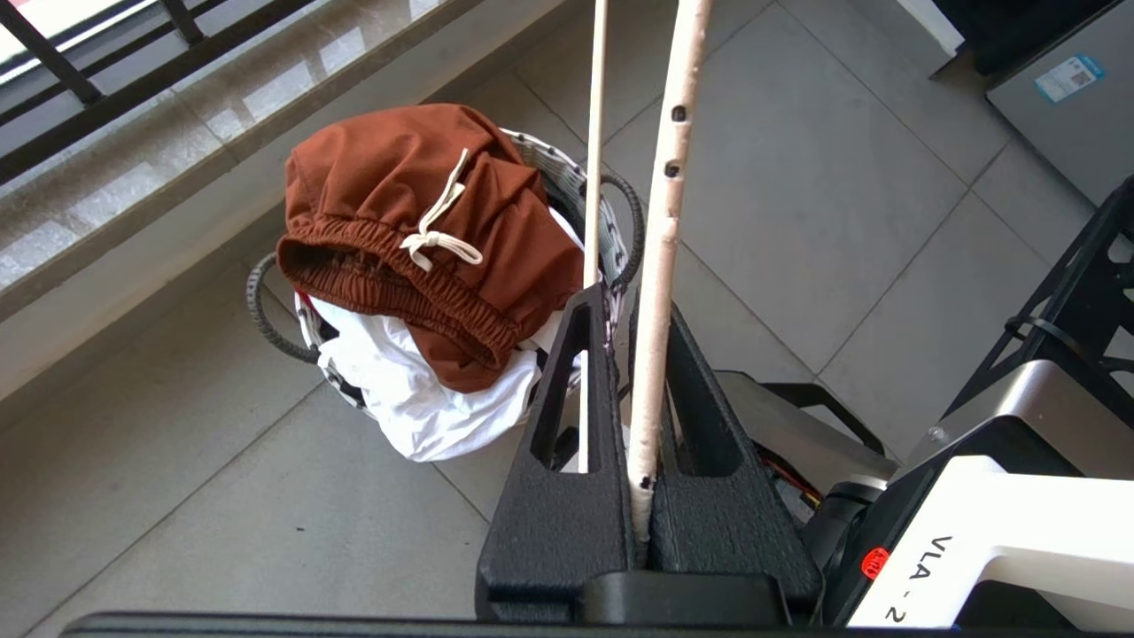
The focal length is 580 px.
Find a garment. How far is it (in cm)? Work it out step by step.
Location: (423, 242)
Endpoints: (315, 134), (533, 333)
Apparent size = √((533 - 315)² + (333 - 134)²) = 295 px
Physical size ≈ 29.4 cm
Distance from the camera = focal length × physical size / apparent size = 580 × 29.4 / 295 = 57.8 cm
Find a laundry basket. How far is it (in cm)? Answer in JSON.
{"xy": [564, 175], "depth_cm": 71.0}
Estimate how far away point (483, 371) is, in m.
0.599
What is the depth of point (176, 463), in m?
0.863
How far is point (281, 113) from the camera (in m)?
0.734
